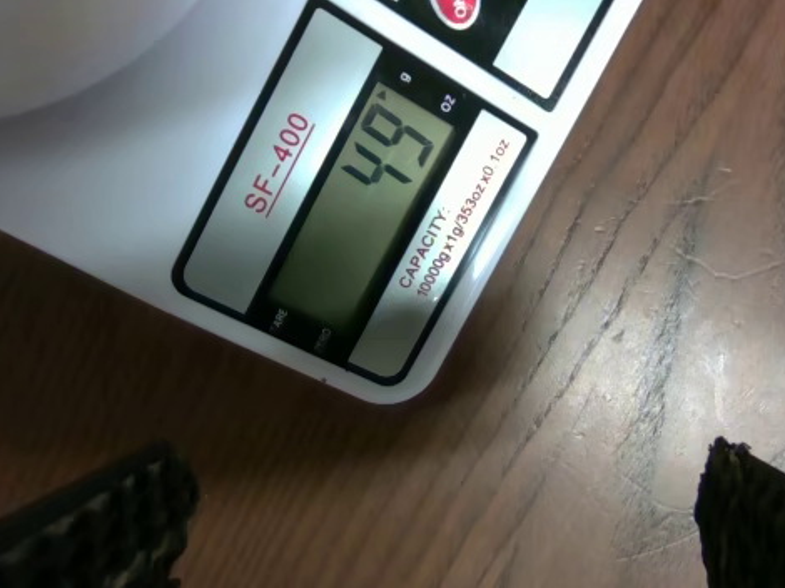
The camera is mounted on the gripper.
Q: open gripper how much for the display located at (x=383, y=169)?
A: 0.020 meters
